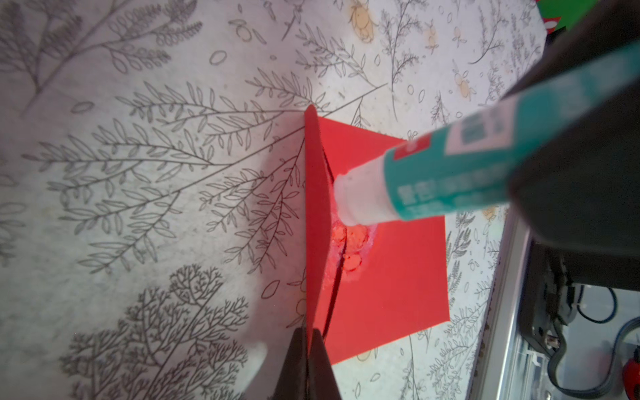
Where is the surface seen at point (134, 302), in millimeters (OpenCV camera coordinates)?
(-59, 30, 68)

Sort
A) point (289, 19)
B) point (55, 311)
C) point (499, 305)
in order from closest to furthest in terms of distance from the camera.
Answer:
point (55, 311), point (289, 19), point (499, 305)

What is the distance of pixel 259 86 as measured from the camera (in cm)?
9.6

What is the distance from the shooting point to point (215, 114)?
0.281ft

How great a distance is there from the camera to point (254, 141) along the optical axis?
9.3 cm

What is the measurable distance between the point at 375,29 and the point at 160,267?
155mm

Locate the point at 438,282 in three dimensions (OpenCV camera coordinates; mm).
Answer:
(77, 51, 148)

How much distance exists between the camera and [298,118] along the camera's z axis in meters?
0.104

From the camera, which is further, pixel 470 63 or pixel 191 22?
pixel 470 63

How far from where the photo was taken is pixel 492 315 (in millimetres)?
185

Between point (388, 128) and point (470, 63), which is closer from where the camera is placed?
point (388, 128)

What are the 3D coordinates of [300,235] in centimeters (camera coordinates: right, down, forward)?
(-0.9, 1.5, 10.0)

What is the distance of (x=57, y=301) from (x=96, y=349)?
0.017m

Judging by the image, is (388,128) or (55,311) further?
(388,128)

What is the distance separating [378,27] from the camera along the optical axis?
13.6cm

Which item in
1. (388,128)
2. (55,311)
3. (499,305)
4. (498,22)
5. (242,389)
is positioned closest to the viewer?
(55,311)

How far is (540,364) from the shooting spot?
21.7cm

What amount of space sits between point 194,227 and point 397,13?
0.165 metres

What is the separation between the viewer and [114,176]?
69mm

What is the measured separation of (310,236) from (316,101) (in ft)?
0.199

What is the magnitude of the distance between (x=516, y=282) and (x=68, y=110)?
0.299 metres

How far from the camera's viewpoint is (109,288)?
0.066 m

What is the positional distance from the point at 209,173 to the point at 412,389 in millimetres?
155
